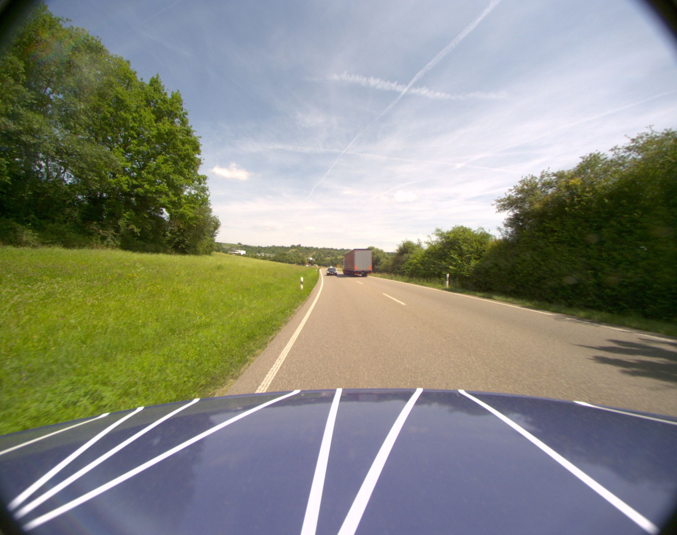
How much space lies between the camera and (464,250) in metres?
17.3

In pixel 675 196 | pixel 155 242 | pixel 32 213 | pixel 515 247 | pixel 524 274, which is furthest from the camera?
pixel 155 242

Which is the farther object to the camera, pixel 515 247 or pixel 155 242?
pixel 155 242

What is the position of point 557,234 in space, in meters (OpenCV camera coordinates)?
(9.47, -1.56, 10.33)

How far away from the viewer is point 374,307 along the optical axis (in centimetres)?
968

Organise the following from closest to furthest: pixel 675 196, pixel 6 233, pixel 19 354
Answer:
pixel 19 354 < pixel 675 196 < pixel 6 233

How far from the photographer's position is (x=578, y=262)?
860cm

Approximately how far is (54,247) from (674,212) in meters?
29.3

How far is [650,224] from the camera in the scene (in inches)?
278

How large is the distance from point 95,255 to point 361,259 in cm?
2499

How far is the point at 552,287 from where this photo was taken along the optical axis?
9.24 m

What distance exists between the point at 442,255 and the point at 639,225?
13.1 metres

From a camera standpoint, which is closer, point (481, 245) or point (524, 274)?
point (524, 274)

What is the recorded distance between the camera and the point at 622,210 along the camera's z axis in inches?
314

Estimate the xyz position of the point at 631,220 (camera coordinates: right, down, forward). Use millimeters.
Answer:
(8900, -1508, 7251)

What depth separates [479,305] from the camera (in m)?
9.47

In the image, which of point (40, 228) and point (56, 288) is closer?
point (56, 288)

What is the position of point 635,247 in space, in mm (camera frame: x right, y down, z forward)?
(8974, -677, 7220)

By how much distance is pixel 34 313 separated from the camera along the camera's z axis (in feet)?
17.9

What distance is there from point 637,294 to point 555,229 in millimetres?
4078

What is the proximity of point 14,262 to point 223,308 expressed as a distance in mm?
10471

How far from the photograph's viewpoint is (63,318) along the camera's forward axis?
536 cm

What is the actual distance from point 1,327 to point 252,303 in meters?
6.50
